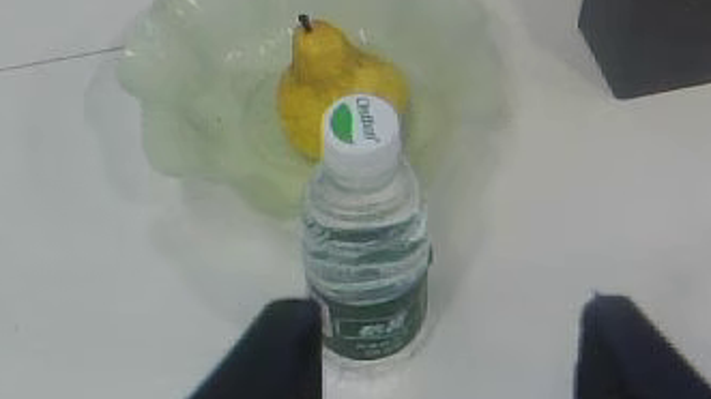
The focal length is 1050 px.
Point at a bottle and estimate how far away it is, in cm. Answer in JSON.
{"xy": [368, 249], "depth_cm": 44.8}
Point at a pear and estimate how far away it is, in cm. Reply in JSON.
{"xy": [325, 71], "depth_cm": 57.5}
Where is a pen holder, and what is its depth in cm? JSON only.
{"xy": [658, 35], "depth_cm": 61.9}
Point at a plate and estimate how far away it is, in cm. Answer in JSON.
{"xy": [205, 56], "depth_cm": 65.2}
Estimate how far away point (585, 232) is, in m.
0.597
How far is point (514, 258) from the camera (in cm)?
58.5
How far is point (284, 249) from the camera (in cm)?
58.5
